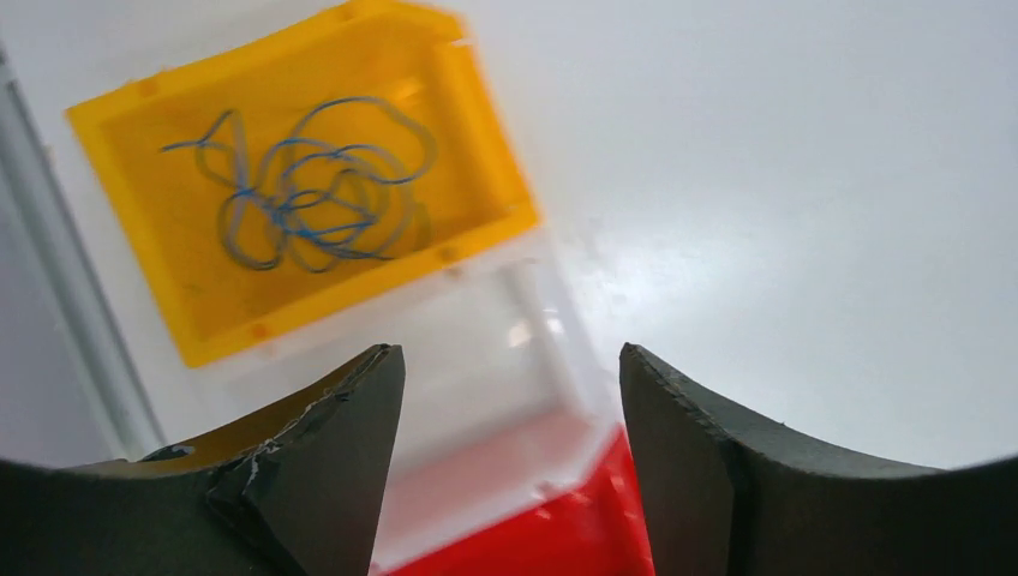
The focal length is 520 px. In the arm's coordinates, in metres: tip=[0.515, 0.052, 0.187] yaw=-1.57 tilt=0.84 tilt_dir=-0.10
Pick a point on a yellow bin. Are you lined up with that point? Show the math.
Yellow bin: pixel (379, 48)
Going straight down, the gripper lands at: (483, 310)
Gap right in the picture ≈ -0.054 m
Gap up in the picture ≈ 0.135 m
Picture right, in the arm's axes = (cos(yaw), sin(yaw)) = (cos(-1.57), sin(-1.57)) = (0.001, -1.000)
Picture up, in the arm's axes = (-sin(yaw), cos(yaw)) = (1.000, 0.001)
Move = gap right × picture right + gap up × picture up = -0.054 × (0.001, -1.000) + 0.135 × (1.000, 0.001) = (0.135, 0.054) m
New position = tip + move = (0.515, 0.052) + (0.135, 0.054) = (0.650, 0.106) m
Length of the move = √(0.135² + 0.054²) = 0.145 m
Lined up (within 0.02 m)? 0.145 ≥ 0.02, so no
